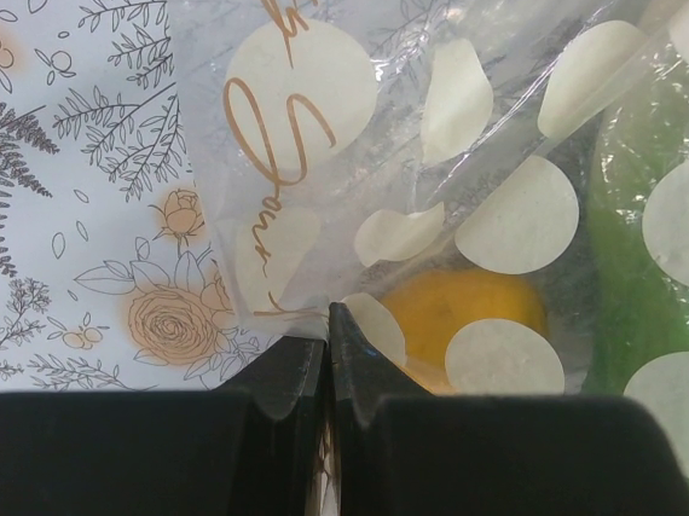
Which has the lower depth value, pixel (17,259) or the yellow lemon at (463,320)?

It looks like the yellow lemon at (463,320) is nearer.

Is distance camera to pixel (255,259) smaller than 7.8 cm?

No.

Is it pixel (216,220) or pixel (319,358) that's closer to the camera?

Pixel (319,358), I think.

From where this photo was taken, how far away is pixel (104,303)?

Depth: 20.3 cm.

Need to know if pixel (542,248) is further from the camera than pixel (428,110).

No.

